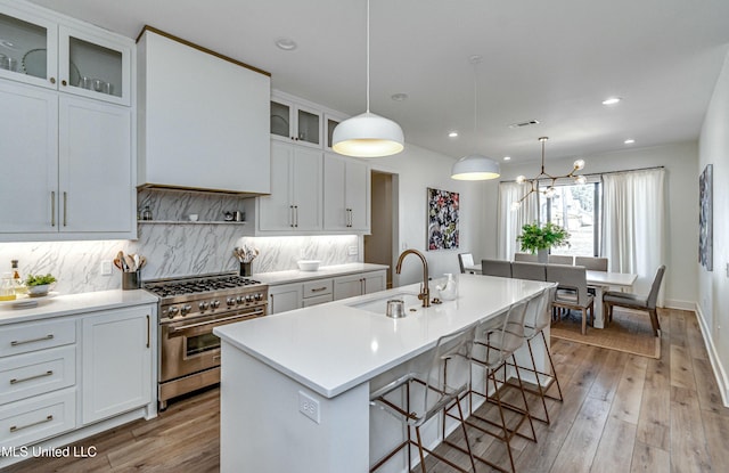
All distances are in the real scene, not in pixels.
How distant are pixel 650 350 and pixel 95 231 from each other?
5.64 metres

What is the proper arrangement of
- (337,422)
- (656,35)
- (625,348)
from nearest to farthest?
(337,422), (656,35), (625,348)

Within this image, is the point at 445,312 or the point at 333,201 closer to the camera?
the point at 445,312

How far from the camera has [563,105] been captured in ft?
12.8

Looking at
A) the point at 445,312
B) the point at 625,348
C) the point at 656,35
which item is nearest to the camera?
the point at 445,312

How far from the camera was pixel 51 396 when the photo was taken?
6.88 ft

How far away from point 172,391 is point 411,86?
3.46 m

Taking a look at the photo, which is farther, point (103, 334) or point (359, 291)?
point (359, 291)

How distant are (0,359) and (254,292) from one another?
157cm

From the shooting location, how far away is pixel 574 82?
3301 millimetres

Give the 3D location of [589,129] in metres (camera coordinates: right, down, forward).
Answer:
(3.24, -1.54, 4.82)

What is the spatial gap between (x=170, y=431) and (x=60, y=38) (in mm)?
2817

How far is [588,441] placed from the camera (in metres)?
2.23

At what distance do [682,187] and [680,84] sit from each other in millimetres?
3247

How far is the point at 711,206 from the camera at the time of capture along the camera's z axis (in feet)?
11.6

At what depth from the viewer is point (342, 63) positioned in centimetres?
297

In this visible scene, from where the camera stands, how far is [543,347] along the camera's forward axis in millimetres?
3023

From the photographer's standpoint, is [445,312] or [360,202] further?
[360,202]

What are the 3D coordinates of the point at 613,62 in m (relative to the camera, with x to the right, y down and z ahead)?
(2.15, -1.50, 2.88)

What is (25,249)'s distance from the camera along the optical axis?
242cm

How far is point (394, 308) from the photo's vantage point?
203 centimetres

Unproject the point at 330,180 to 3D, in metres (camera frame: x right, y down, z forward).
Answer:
(-0.40, -0.67, 4.02)

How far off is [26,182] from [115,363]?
1327 millimetres
